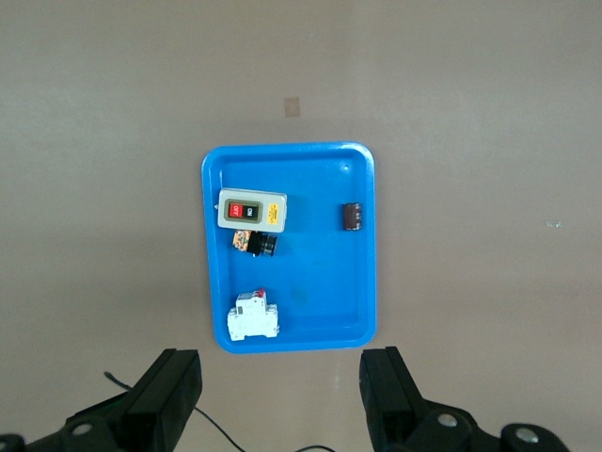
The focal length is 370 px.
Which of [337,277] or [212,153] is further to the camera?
[337,277]

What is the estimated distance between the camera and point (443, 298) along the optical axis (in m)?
0.624

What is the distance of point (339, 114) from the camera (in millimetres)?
573

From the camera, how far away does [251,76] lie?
56.0 centimetres

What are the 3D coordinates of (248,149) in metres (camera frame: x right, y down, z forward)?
(-0.084, -0.123, 0.554)

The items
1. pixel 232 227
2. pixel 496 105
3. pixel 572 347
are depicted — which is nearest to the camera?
pixel 232 227

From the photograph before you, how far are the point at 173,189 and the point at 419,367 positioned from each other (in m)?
0.518

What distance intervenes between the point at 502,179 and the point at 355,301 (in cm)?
31.7

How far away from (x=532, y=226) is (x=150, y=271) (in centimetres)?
64.5

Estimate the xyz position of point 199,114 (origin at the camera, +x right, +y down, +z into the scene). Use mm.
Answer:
(-162, -180, 565)

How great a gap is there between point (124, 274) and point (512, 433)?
1.985 feet

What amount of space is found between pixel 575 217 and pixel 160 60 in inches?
28.32

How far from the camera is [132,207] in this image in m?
0.583

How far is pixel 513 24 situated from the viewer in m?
0.561

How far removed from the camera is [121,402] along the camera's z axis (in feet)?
0.462

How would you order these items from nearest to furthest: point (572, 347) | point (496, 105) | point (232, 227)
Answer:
1. point (232, 227)
2. point (496, 105)
3. point (572, 347)

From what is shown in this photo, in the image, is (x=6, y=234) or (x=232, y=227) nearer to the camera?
(x=232, y=227)

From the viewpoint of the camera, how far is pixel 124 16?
1.774 ft

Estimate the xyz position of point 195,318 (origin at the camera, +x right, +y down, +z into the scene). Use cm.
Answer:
(-18.4, 15.0, 61.5)

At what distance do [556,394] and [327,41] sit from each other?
2.399 ft

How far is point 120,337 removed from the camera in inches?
24.21

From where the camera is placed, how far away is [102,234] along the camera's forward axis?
58.8 cm
